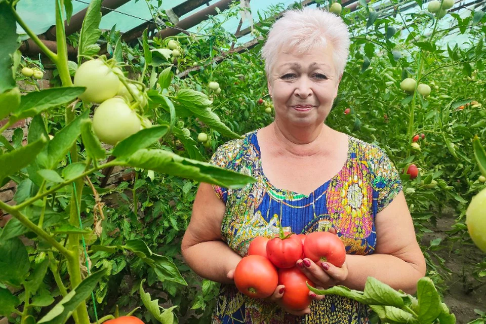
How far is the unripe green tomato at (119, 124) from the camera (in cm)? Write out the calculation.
Edges: (94, 133), (134, 110)
Actual span ≈ 4.5 cm
Span in pixels = √((134 - 94)² + (133 - 110)²) = 46 px
Focal length ≈ 400 px
Depth = focal length · actual span / span in pixels = 400 · 4.5 / 46 = 39.1 cm
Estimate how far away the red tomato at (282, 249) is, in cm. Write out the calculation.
Edges: (266, 251), (303, 251)
Actual span ≈ 8.3 cm
Span in pixels = 303 - 266 = 37 px
Depth = focal length · actual span / span in pixels = 400 · 8.3 / 37 = 89.7 cm
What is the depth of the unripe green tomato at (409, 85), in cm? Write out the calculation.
Edges: (400, 85), (416, 85)
Actual span ≈ 6.6 cm
Span in pixels = 416 - 400 = 16 px
Depth = focal length · actual span / span in pixels = 400 · 6.6 / 16 = 165.0 cm
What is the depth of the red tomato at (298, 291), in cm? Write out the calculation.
Edges: (295, 266), (295, 311)
Actual span ≈ 9.9 cm
Span in pixels = 311 - 266 = 45 px
Depth = focal length · actual span / span in pixels = 400 · 9.9 / 45 = 88.0 cm
